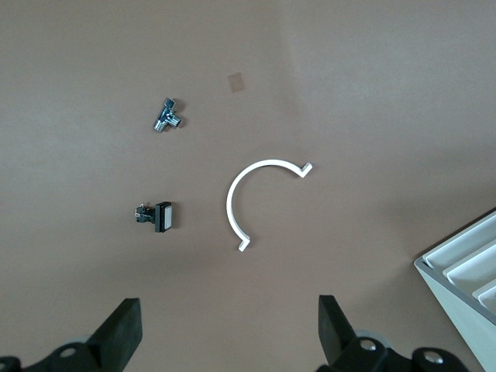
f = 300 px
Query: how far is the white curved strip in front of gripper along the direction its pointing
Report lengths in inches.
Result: 14.3
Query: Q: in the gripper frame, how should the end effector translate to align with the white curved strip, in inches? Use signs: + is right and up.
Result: [3.9, 2.4]
